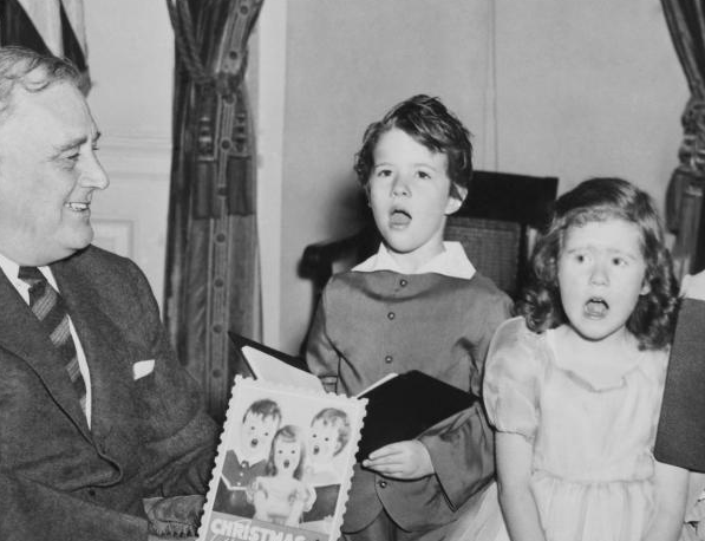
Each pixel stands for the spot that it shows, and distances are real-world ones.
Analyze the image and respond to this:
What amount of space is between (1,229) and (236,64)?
2.91m

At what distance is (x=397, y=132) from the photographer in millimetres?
2752

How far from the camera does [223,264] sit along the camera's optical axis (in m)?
5.25

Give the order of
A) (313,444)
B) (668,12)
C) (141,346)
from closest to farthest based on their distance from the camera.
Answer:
(313,444) → (141,346) → (668,12)

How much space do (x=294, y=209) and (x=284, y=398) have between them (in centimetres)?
343

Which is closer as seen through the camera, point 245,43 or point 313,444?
point 313,444

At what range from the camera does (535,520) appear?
2.44m

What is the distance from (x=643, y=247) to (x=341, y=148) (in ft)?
10.5

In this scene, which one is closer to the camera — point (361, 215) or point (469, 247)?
point (469, 247)

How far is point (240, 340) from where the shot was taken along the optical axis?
2498mm

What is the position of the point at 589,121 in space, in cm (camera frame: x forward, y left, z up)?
(519, -107, 68)

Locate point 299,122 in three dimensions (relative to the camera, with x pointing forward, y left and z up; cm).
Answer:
(556, 25, 71)

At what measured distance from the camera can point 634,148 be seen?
5135 mm

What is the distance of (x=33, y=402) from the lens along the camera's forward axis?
2280 millimetres

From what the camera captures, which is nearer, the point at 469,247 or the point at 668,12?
the point at 469,247

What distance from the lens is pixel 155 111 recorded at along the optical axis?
18.2ft

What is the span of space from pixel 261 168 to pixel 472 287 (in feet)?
9.57

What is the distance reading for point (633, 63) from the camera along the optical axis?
508 centimetres

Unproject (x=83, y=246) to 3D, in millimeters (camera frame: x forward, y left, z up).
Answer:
(2484, 576, 52)

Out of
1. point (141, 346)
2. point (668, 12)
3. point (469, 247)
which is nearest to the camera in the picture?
point (141, 346)

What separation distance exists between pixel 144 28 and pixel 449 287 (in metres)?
3.13

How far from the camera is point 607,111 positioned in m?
5.16

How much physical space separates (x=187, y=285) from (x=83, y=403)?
112 inches
